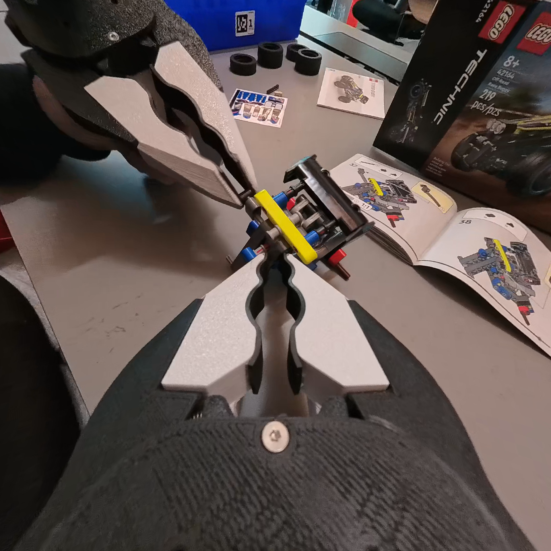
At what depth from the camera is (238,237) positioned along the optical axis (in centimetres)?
20.9

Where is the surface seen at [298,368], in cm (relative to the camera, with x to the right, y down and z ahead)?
(0.7, 2.8, 7.1)

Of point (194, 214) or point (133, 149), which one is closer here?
point (133, 149)

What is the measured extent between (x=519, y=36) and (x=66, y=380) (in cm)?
41.9

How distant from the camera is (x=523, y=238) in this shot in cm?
21.5

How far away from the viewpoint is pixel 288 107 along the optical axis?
33.7cm

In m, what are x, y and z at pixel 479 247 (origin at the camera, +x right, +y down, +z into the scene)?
(0.180, -0.025, 0.205)

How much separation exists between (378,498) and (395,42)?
2782 millimetres

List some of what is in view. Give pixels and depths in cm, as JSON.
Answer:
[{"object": "open booklet", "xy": [447, 226], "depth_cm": 23.6}]

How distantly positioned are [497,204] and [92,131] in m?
0.38

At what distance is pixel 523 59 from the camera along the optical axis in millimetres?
186

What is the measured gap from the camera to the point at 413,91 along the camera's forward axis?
0.24 m

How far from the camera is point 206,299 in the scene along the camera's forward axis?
0.308ft

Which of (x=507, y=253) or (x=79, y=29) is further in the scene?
(x=507, y=253)

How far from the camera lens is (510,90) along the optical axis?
200 mm

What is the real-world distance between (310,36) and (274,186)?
0.50 metres

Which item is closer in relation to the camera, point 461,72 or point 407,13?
point 461,72

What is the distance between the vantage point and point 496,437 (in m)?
0.15
